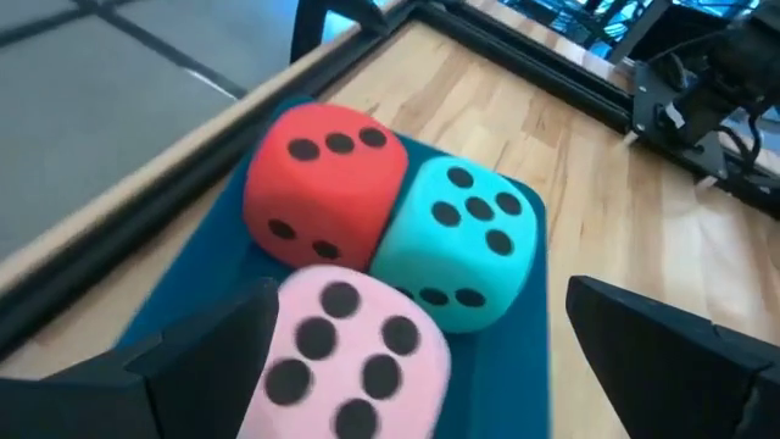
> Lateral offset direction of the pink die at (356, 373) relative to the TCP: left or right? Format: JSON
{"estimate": "left"}
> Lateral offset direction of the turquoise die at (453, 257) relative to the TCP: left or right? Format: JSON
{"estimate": "right"}
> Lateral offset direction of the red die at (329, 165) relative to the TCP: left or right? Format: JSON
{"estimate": "left"}
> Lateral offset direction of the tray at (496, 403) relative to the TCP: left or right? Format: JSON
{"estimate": "right"}
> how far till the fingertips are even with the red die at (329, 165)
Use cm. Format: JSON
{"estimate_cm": 10.9}
